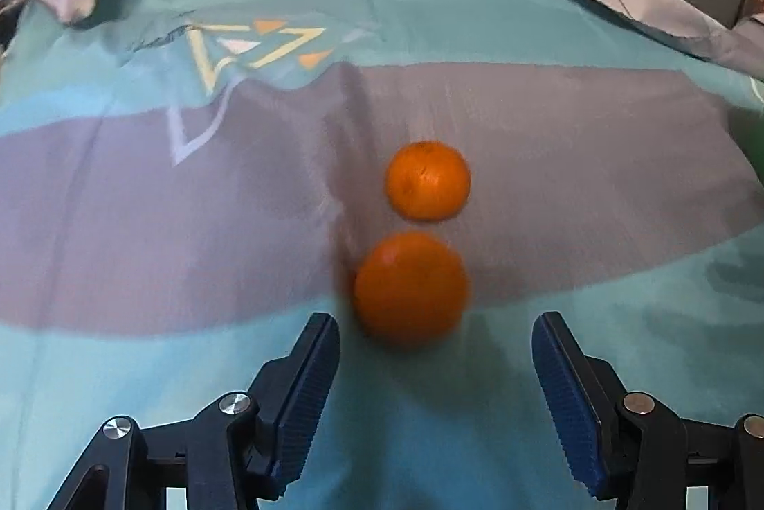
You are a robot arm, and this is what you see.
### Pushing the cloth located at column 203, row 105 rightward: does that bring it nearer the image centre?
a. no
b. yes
b.

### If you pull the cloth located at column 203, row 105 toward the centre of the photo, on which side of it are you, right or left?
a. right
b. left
a.

